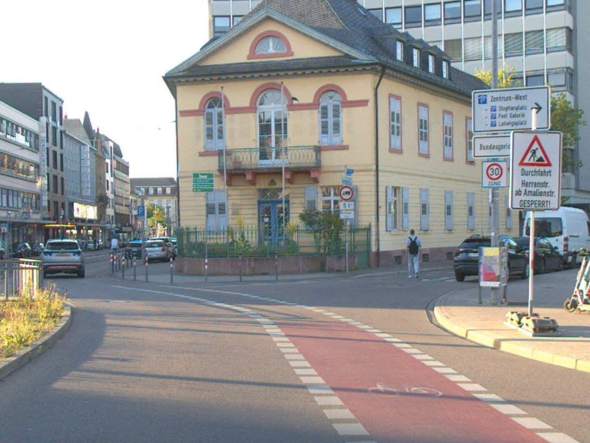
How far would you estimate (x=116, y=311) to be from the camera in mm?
19561

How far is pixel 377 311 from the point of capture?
20220mm

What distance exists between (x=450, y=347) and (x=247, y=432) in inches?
282

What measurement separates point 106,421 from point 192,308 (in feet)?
42.3

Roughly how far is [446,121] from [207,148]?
46.1ft

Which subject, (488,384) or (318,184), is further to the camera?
(318,184)

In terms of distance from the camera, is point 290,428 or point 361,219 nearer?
point 290,428

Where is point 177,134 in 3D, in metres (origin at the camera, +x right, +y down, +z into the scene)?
(-5.74, -3.99, 42.57)

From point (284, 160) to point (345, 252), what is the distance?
4.60 meters

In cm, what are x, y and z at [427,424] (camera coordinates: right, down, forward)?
(117, 171, 775)

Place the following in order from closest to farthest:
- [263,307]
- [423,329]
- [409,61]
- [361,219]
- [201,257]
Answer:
[423,329] → [263,307] → [201,257] → [361,219] → [409,61]

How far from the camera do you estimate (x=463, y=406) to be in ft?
29.0

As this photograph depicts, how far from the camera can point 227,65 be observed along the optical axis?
137 ft

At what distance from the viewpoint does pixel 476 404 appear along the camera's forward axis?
8.99 metres

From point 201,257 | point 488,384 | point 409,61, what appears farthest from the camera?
point 409,61

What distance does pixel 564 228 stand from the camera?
36.9 metres

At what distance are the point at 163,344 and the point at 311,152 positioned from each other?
27.9m

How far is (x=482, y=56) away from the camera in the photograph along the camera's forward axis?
76.7m

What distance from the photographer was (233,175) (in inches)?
1604

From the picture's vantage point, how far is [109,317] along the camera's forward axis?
18.0 metres

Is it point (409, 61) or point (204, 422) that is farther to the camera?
point (409, 61)

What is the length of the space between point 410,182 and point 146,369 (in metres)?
33.9

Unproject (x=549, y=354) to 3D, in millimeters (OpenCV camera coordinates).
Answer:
(3563, 1770, 12271)
